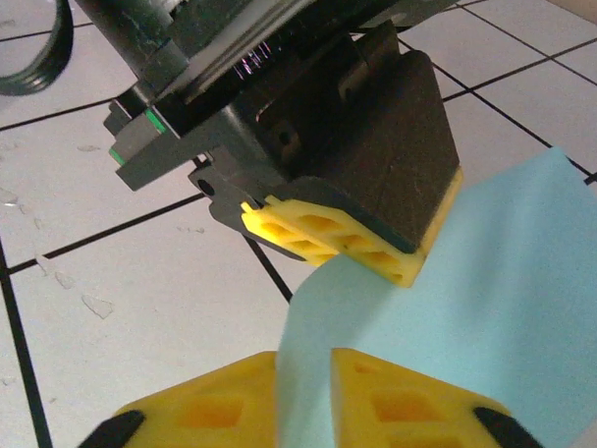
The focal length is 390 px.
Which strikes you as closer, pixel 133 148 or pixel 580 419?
pixel 133 148

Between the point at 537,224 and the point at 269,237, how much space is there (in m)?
0.161

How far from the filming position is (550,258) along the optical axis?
7.60 inches

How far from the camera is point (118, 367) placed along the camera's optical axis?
14.5 centimetres

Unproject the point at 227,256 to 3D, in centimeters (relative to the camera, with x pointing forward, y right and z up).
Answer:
(17.9, -3.3, -1.5)

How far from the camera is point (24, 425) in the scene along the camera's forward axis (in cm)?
13.1

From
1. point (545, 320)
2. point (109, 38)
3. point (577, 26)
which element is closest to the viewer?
point (109, 38)

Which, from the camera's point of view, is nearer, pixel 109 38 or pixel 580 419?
pixel 109 38

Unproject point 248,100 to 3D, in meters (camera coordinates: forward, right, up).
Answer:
(0.073, -0.009, 0.023)

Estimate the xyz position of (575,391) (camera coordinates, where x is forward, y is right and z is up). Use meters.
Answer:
(0.154, 0.111, -0.067)

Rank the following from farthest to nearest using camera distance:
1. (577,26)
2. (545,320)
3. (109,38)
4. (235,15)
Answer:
(577,26)
(545,320)
(109,38)
(235,15)

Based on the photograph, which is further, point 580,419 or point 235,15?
point 580,419

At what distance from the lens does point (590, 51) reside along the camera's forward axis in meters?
0.331

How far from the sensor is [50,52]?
0.081 m

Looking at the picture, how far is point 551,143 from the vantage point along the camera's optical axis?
250mm

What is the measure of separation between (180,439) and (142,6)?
77 millimetres

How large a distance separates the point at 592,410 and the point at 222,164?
16.9 centimetres

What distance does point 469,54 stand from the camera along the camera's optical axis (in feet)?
1.022

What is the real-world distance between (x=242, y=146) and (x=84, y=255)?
13.1 centimetres

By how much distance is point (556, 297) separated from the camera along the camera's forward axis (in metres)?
0.180

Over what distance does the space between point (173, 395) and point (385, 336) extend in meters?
0.111

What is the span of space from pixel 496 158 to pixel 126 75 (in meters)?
0.245

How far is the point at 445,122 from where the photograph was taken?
0.110m
